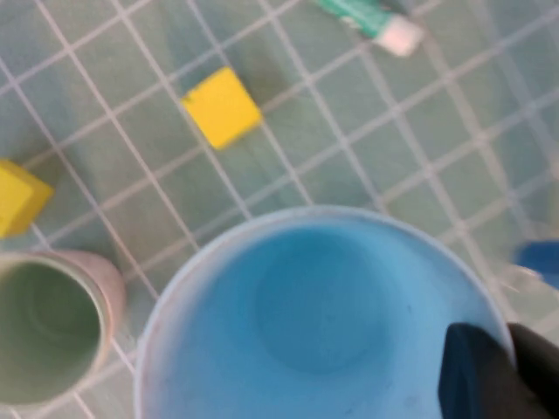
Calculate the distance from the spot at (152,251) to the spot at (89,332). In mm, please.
64 millimetres
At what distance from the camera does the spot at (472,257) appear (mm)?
380 millimetres
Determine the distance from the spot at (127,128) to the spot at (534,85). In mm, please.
281 millimetres
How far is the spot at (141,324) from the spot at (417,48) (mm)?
265 millimetres
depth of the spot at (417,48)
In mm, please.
364 millimetres
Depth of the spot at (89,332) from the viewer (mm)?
341 millimetres
